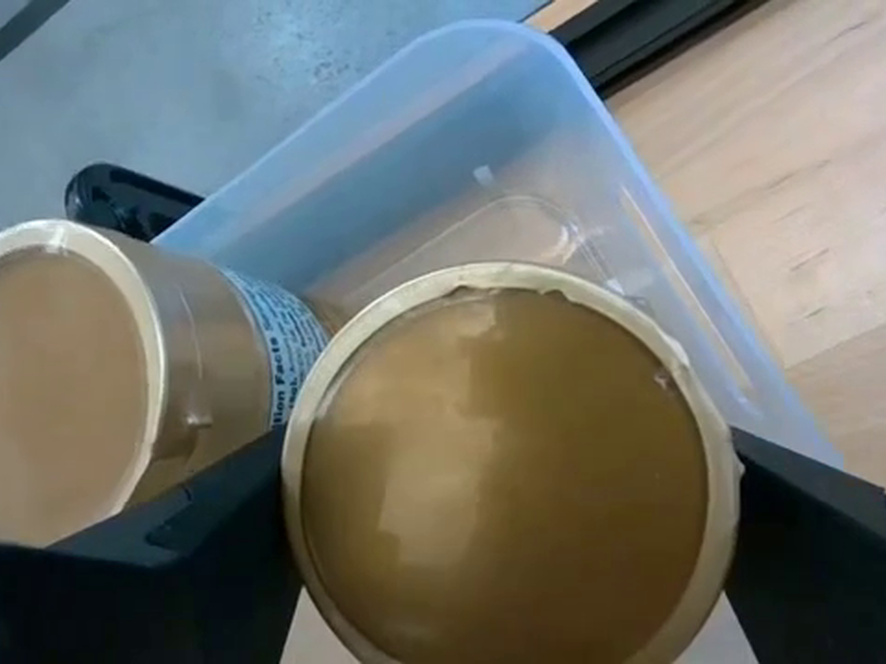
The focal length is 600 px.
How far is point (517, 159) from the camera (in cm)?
19.1
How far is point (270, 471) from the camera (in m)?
0.08
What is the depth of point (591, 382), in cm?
7.5
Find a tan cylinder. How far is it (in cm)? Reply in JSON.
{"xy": [510, 463], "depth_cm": 7.6}
